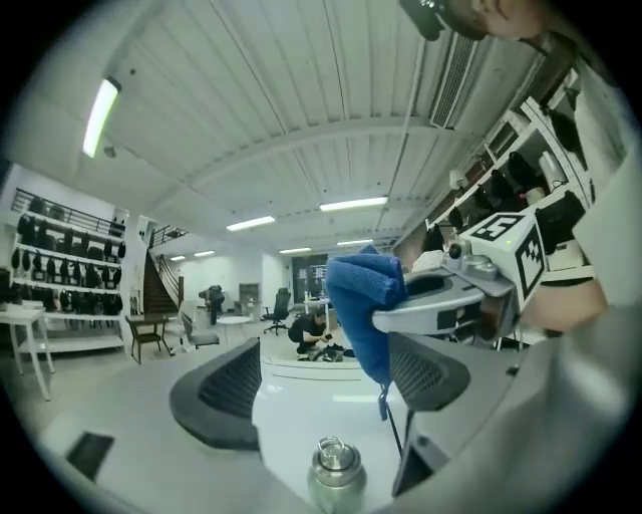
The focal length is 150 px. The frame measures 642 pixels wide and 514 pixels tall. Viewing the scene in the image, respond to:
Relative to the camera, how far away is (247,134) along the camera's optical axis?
1374 mm

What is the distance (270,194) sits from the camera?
104.63 inches

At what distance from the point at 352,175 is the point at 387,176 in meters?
0.621

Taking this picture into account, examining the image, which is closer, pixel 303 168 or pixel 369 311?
pixel 369 311

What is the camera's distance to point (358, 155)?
1.855 m

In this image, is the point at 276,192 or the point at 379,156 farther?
the point at 276,192

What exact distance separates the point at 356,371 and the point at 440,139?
8.717 ft

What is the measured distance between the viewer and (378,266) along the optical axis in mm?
129

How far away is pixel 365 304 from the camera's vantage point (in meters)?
0.132

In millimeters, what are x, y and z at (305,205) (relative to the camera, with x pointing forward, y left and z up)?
(3166, 390, 1167)

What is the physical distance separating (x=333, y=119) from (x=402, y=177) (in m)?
1.602

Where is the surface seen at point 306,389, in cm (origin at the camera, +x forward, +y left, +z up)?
(38.1, 5.2, -40.2)

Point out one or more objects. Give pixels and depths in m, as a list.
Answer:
- cloth (361, 300): 0.134 m

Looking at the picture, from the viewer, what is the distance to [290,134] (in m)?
1.448

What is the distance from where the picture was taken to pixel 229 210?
2985mm

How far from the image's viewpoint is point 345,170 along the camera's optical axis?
2.171m

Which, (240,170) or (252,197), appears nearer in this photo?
(240,170)

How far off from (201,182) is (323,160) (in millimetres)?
1869
